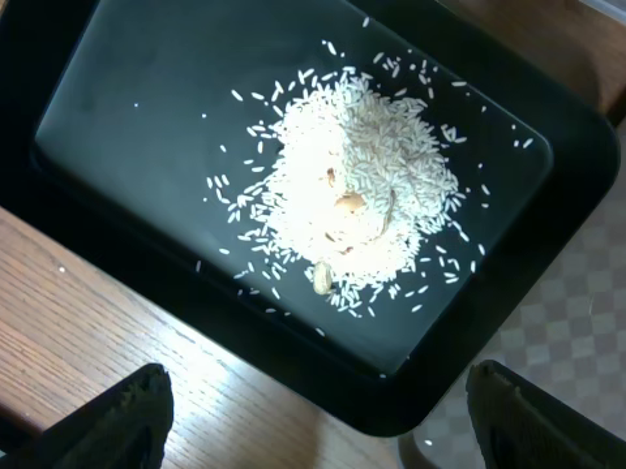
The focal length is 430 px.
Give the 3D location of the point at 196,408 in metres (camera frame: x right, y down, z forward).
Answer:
(-0.073, 0.110, 0.266)

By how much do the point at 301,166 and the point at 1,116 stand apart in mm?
156

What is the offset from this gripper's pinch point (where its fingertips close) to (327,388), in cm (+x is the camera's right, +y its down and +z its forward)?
(0.8, 4.9, 13.2)

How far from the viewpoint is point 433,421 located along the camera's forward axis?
25.2 cm

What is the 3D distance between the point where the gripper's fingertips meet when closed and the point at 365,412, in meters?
0.148

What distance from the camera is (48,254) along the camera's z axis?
9.96 inches

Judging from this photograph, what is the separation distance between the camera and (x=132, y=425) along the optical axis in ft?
0.270

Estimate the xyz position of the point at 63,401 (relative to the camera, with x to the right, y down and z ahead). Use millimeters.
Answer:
(-161, 108, 272)

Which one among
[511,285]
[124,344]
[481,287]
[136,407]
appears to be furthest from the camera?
[124,344]

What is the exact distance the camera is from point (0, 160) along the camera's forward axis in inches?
8.83

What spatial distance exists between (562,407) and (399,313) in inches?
6.76

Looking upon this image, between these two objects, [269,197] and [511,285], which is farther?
[269,197]

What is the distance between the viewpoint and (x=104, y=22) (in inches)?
8.80

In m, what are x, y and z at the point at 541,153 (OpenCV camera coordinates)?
(0.120, -0.043, 0.219)

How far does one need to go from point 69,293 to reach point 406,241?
0.203m

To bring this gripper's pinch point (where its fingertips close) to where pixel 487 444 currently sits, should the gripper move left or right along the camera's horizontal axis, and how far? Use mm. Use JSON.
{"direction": "right", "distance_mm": 37}

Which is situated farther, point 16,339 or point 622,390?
point 16,339

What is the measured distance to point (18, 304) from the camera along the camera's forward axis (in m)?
0.261

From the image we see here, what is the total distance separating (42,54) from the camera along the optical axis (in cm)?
21.4

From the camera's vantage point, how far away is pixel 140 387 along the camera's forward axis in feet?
0.285

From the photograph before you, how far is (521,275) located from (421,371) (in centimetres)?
7.5

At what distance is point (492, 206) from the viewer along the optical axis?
8.90 inches

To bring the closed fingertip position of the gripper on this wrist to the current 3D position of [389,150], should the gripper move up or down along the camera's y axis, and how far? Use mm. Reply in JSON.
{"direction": "up", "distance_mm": 77}

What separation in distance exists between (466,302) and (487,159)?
0.256 feet

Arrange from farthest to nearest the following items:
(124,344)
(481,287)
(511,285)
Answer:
(124,344) → (481,287) → (511,285)

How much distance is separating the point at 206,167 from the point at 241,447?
17.7 centimetres

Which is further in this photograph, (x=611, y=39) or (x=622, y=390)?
(x=622, y=390)
